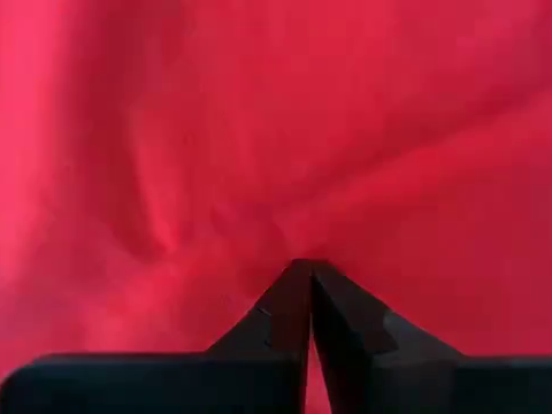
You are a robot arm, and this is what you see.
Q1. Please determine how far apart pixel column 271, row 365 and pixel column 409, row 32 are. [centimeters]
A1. Roughly 10.0 cm.

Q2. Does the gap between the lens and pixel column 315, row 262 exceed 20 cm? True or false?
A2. False.

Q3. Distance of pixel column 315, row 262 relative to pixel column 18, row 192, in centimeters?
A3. Just about 8.4 cm.

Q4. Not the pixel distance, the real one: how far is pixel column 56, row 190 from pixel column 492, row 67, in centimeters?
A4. It's about 12.6 cm.

